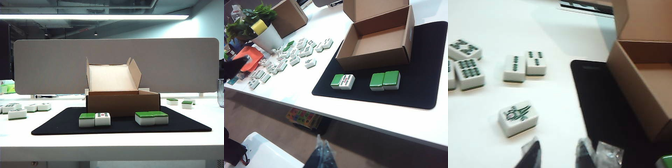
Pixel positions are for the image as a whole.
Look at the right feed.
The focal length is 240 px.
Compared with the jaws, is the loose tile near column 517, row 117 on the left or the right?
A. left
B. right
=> A
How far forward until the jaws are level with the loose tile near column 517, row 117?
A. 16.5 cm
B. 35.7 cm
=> A
